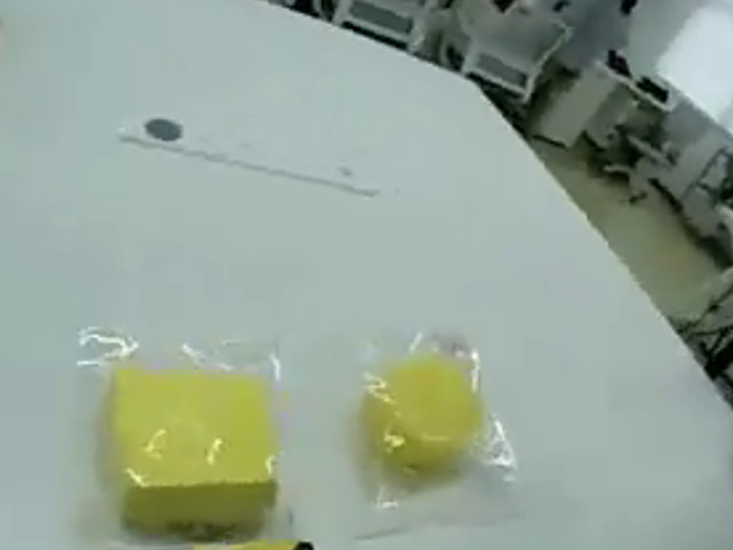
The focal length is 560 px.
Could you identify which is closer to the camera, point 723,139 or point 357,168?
point 357,168

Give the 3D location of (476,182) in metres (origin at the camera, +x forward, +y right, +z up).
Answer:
(0.793, 0.156, 0.134)

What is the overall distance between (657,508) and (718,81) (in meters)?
5.238

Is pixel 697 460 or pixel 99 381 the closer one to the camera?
pixel 99 381

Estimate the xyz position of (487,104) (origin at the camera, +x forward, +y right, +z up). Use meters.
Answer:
(1.165, 0.249, 0.371)

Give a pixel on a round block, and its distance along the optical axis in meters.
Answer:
(428, 413), 0.359 meters

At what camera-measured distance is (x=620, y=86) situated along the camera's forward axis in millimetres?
4169

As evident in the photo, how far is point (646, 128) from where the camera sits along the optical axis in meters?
4.266

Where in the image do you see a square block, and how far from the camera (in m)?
[189,445], 0.265 m

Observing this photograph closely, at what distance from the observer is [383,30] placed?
109.55 inches

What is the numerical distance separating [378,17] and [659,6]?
12.678ft

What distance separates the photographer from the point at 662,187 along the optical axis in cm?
452.3

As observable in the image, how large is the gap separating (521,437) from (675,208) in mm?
5029

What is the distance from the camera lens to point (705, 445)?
1.762 ft

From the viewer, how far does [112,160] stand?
1.522ft

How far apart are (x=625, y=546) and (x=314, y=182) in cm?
45.9

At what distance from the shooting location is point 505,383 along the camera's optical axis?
0.478m

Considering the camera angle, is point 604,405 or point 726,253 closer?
point 604,405

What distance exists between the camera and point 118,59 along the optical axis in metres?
0.595
